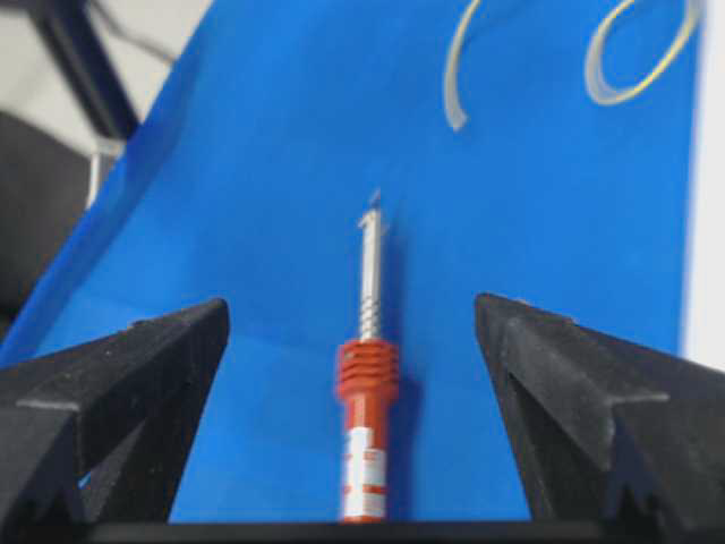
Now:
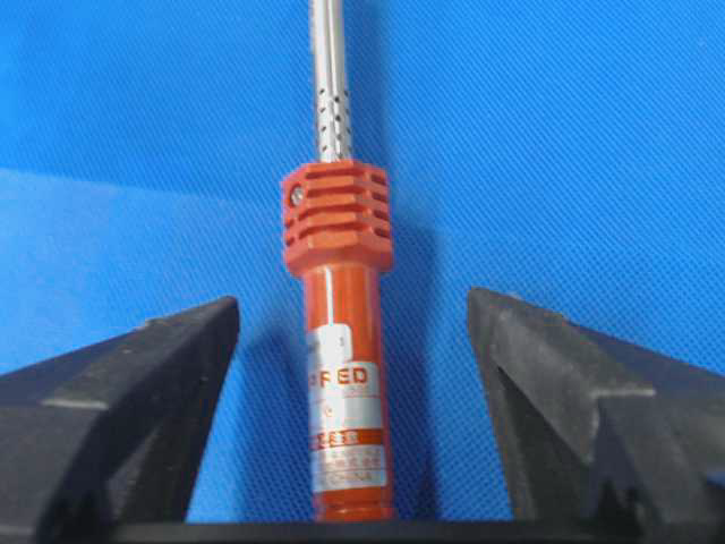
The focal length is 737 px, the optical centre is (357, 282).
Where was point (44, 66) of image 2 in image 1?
[222, 266]
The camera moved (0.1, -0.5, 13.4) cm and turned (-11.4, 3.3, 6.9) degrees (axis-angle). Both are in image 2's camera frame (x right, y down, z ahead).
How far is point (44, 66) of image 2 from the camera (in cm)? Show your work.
Match in image 1: (222, 266)
Lens distortion: small
Without the rotation = (222, 266) rotated by (11.4, -3.3, -6.9) degrees = (164, 136)
Disparity in x = 164 - 44 = 120 px
Pixels from centre = 164 - 357 = -193 px
Depth = (focal length · move right - pixels from centre · move ahead) / disparity = (737 · 0.1 - (-193) · 13.4) / 120 = (73.7 - (-2586.2)) / 120 = 2659.9 / 120 = 22.2 cm
